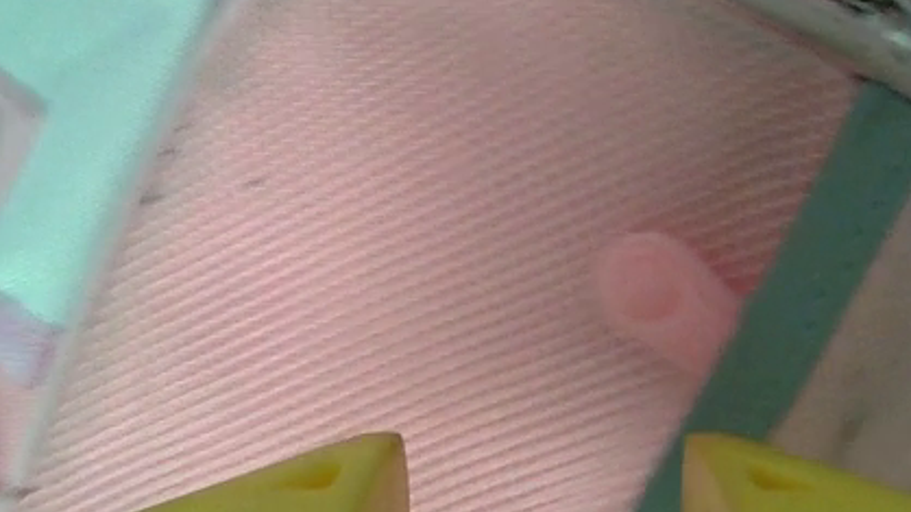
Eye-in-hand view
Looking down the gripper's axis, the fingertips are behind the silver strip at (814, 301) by one centimetre.
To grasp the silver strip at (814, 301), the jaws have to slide right.
